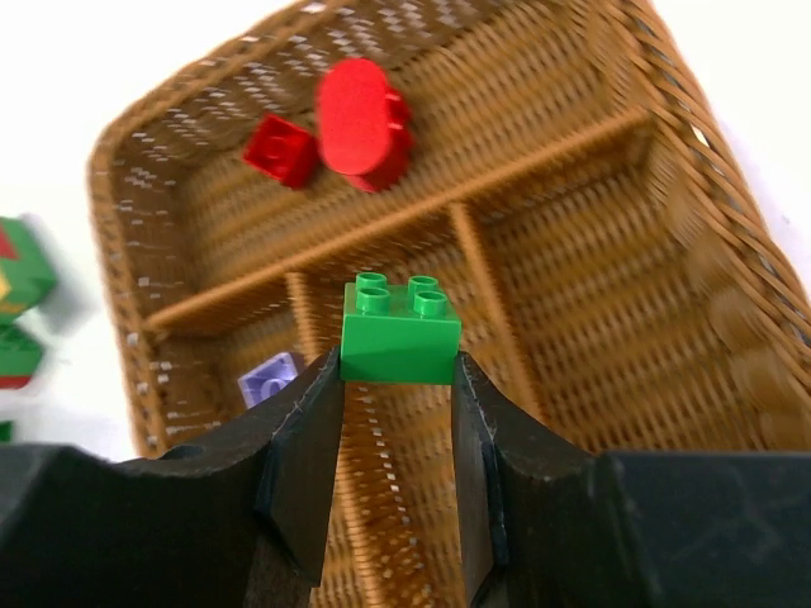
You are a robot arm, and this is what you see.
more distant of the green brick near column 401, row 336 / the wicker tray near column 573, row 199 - the wicker tray
